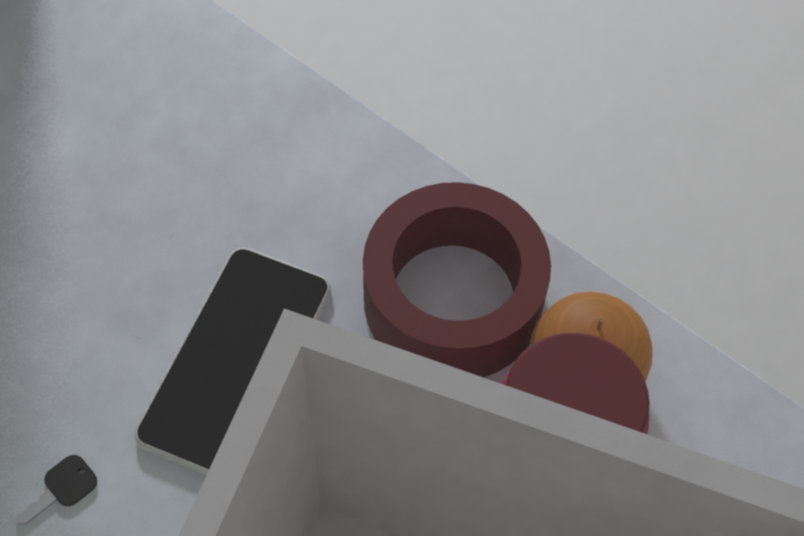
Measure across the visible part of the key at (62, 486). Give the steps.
Actual size: about 4.9 cm
Endpoints: (17, 520), (89, 466)
Apparent size = sqrt((89 - 17)^2 + (520 - 466)^2) = 90 px
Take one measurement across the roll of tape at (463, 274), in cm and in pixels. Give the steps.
Actual size: about 11.1 cm
Endpoints: (366, 241), (544, 302)
Apparent size = sqrt((544 - 366)^2 + (302 - 241)^2) = 188 px
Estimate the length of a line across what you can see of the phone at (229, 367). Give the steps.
Actual size: about 14.2 cm
Endpoints: (178, 463), (287, 263)
Apparent size = sqrt((287 - 178)^2 + (463 - 263)^2) = 228 px
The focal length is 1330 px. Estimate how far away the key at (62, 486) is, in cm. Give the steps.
Depth = focal length * actual size / apparent size = 1330 * 4.9 / 90 = 72.4 cm
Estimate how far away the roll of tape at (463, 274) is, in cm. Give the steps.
Depth = focal length * actual size / apparent size = 1330 * 11.1 / 188 = 78.5 cm
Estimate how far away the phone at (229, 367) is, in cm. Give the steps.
Depth = focal length * actual size / apparent size = 1330 * 14.2 / 228 = 82.8 cm
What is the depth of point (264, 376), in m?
0.56
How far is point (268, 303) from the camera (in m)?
0.81
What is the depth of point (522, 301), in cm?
77.1
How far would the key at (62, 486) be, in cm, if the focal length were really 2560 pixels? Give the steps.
Depth = focal length * actual size / apparent size = 2560 * 4.9 / 90 = 139.4 cm
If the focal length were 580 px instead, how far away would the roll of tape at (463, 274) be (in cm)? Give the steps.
Depth = focal length * actual size / apparent size = 580 * 11.1 / 188 = 34.2 cm
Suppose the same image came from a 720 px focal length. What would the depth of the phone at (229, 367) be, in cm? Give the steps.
Depth = focal length * actual size / apparent size = 720 * 14.2 / 228 = 44.8 cm
